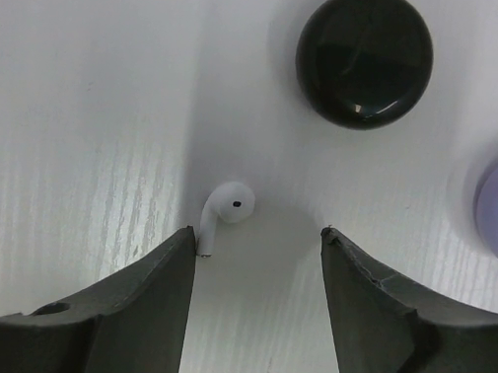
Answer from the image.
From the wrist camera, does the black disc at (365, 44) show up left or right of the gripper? right
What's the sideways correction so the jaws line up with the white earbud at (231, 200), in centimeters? left by 1.1 centimeters
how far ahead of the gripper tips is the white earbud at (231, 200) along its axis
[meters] 0.010 meters
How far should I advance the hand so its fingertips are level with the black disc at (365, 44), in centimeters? 4.1 centimeters
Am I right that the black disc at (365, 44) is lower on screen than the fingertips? no
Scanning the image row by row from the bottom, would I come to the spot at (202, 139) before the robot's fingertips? no
